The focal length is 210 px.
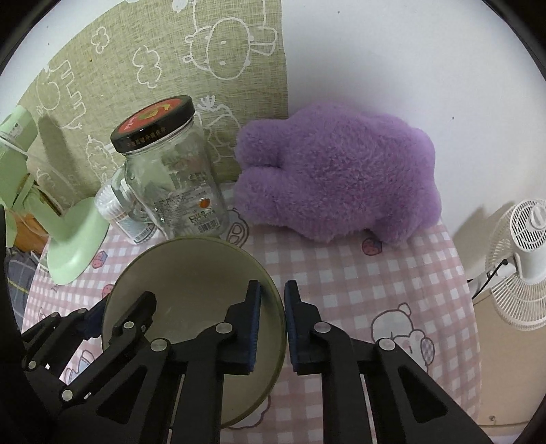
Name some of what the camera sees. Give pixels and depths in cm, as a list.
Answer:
- pink checked tablecloth (358, 279): 18.3 cm

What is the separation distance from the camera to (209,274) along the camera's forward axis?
15.3 centimetres

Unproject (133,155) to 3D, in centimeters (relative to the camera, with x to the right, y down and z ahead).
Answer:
(-10.2, -5.8, 12.4)

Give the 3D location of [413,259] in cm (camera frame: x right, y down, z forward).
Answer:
(15.4, 2.7, 18.8)

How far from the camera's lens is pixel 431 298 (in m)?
0.160

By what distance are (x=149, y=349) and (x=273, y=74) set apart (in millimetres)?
236

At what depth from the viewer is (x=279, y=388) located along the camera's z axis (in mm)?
135

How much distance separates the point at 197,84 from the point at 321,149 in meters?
0.149

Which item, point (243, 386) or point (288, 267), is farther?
point (288, 267)

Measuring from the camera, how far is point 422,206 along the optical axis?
16.5 centimetres

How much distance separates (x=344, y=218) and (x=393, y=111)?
153mm

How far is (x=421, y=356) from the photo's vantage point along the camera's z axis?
0.428ft

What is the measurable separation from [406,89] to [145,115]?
0.264 metres

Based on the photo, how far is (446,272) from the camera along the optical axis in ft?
0.565

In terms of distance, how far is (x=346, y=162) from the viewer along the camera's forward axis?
0.155 meters

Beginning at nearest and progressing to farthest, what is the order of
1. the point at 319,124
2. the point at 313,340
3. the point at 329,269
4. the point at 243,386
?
the point at 313,340, the point at 243,386, the point at 319,124, the point at 329,269

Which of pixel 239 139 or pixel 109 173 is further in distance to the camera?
pixel 109 173

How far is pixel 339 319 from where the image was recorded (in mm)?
164
